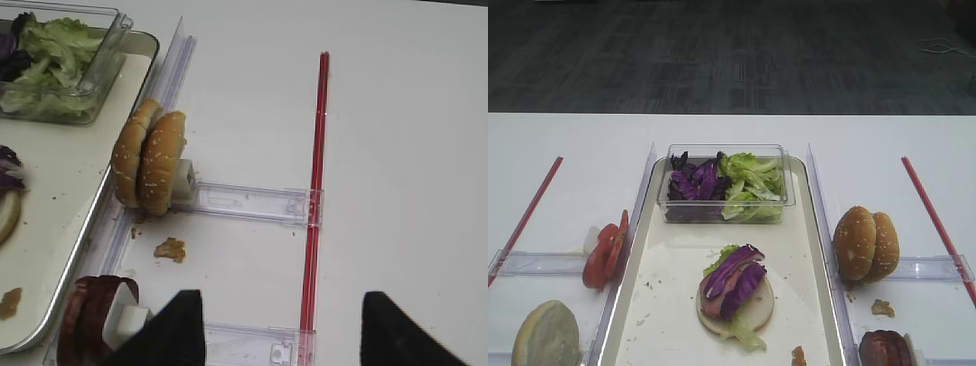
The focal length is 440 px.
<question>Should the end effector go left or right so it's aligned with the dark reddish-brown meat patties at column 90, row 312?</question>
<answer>left</answer>
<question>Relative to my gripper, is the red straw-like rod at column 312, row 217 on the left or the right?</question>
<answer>right</answer>
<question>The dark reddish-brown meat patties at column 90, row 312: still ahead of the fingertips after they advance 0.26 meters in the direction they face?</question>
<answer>No.</answer>
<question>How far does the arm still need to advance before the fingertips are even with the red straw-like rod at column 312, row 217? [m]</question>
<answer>0.254</answer>
